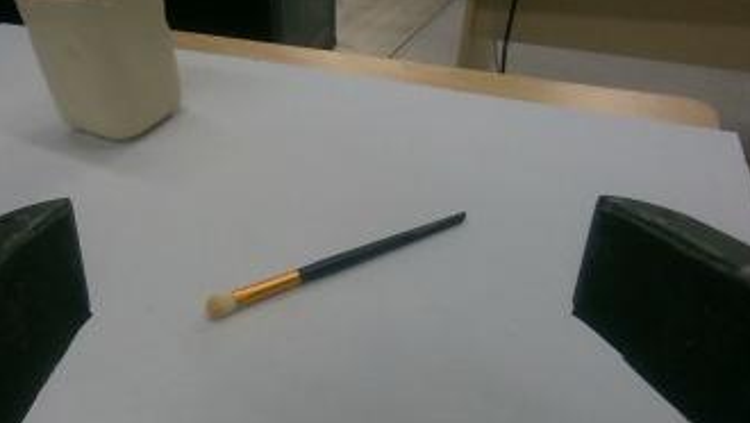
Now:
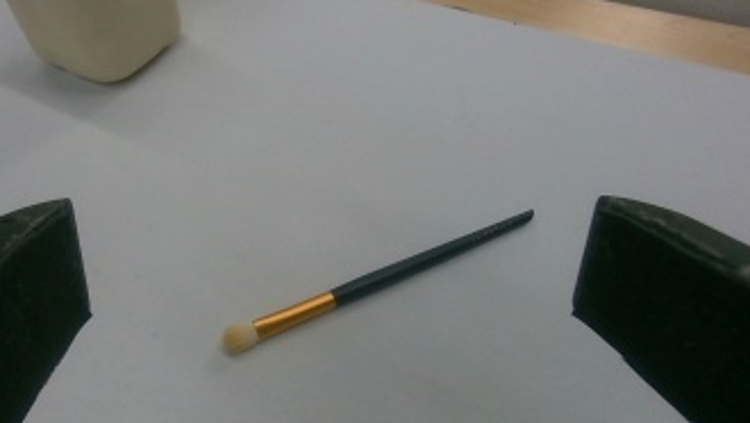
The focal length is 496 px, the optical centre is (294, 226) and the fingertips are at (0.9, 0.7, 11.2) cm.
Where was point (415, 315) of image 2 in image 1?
[369, 287]
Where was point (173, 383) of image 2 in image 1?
[163, 342]
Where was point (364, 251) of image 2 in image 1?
[327, 244]
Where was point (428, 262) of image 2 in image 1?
[379, 250]
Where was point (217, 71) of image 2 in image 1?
[210, 130]
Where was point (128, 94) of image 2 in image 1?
[136, 148]
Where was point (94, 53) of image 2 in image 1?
[111, 112]
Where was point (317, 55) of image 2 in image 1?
[294, 117]
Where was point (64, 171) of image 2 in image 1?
[78, 201]
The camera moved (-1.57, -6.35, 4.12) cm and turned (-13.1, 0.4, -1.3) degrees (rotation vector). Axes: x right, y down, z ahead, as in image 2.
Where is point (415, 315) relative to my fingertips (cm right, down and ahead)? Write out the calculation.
Match in image 1: (369, 287)
Lens distortion: small
Corrected for the turn = (369, 287) rotated by (13.1, -0.4, 1.3) degrees = (365, 175)
Disparity in y = 175 − 315 = -140 px
Pixels from centre = 175 − 226 = -51 px
Depth = (focal length × move down − pixels from centre × move ahead) / disparity = (496 × (-6.35) − (-51) × 4.12) / (-140) = (-3149.6 − (-210.12)) / (-140) = -2939.48 / (-140) = 21.0 cm
Right of the camera = (x − centre x) × depth / focal length = (415 − 294) × 21.0 / 496 = 5.1 cm
Down from the camera = (y − centre y) × depth / focal length = (315 − 226) × 21.0 / 496 = 3.8 cm
From the fingertips = (right, down, depth) − fingertips = (5.1, 3.8, 21.0) − (0.9, 0.7, 11.2) = (4.2, 3.1, 9.8) cm
Would closing now pinch that exact spot? no
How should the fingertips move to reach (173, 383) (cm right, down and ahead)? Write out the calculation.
Match in image 1: (163, 342)
Lens distortion: small
Corrected for the turn = (163, 342) rotated by (13.1, -0.4, 1.3) degrees = (161, 224)
Disparity in y = 224 − 383 = -159 px
Pixels from centre = 224 − 226 = -2 px
Depth = (focal length × move down − pixels from centre × move ahead) / disparity = (496 × (-6.35) − (-2) × 4.12) / (-159) = (-3149.6 − (-8.24)) / (-159) = -3141.36 / (-159) = 19.8 cm
Right of the camera = (x − centre x) × depth / focal length = (173 − 294) × 19.8 / 496 = -4.8 cm
Down from the camera = (y − centre y) × depth / focal length = (383 − 226) × 19.8 / 496 = 6.3 cm
From the fingertips = (right, down, depth) − fingertips = (-4.8, 6.3, 19.8) − (0.9, 0.7, 11.2) = (-5.7, 5.6, 8.6) cm
Would closing now pinch that exact spot? no
